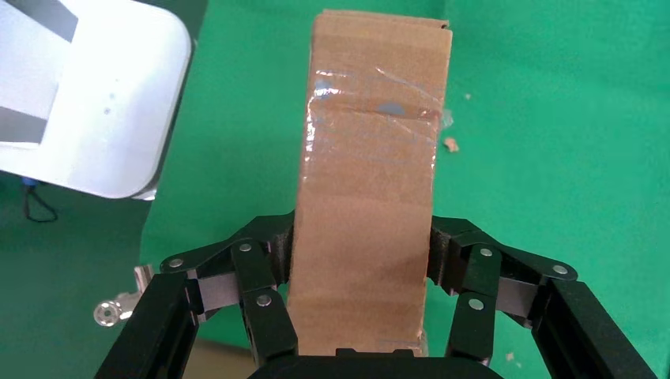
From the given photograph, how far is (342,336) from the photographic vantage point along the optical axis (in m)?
0.129

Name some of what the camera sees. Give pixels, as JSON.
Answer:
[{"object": "small brown taped cardboard box", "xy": [371, 197]}]
